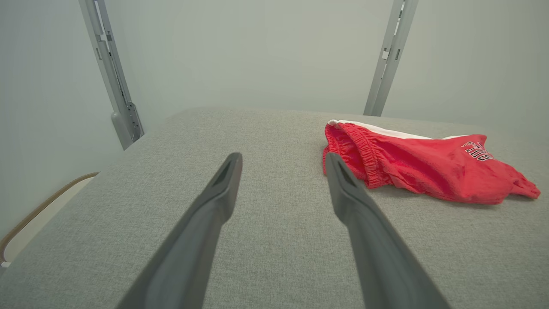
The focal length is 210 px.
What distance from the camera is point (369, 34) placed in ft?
2.276

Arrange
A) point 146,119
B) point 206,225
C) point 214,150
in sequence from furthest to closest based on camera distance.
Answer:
point 146,119 > point 214,150 > point 206,225

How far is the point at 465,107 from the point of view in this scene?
0.787 meters

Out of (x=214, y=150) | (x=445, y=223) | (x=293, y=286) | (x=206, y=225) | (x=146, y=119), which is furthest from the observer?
(x=146, y=119)

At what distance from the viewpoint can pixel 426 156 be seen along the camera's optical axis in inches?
10.55

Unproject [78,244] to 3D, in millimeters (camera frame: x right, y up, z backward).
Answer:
(-214, -106, -217)

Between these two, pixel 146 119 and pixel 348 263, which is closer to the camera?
pixel 348 263

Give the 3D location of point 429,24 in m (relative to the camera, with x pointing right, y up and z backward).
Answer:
(0.509, 0.405, -0.661)

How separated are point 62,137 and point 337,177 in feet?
2.512

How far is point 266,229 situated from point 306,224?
47mm

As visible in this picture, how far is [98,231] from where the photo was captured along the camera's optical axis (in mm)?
230

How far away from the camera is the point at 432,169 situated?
10.57 inches

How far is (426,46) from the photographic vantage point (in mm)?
695

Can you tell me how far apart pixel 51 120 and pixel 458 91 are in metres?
1.301

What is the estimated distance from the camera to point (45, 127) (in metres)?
0.498

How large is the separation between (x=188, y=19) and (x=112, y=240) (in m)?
0.738

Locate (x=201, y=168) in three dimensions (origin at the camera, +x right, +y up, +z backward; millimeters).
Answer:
(-110, -31, -317)

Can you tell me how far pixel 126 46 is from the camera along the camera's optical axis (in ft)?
2.510

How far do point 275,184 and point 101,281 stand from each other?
0.211 metres

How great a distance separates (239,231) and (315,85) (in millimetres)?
678

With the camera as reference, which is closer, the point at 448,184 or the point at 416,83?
the point at 448,184

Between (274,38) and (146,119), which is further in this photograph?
(146,119)

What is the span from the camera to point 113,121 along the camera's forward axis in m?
0.750
